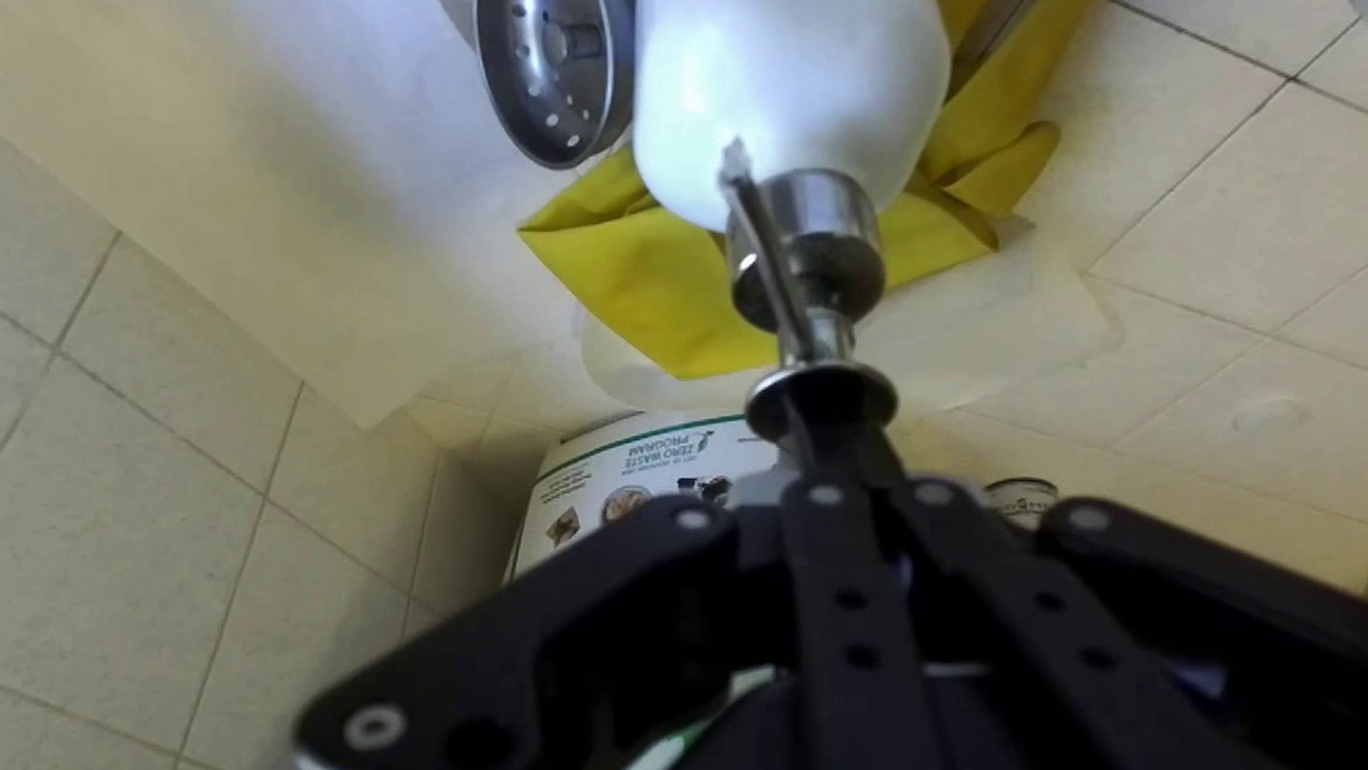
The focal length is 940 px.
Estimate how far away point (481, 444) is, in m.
0.548
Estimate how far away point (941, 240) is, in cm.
35.8
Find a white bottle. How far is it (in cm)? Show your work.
Location: (793, 53)
Opposite edges: (638, 61), (949, 61)
Size in pixels = 949 - 638 = 311 px
Physical size ≈ 6.7 cm
Distance from the camera = focal length · physical size / size in pixels = 940 · 6.7 / 311 = 20.3 cm
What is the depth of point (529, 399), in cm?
51.1
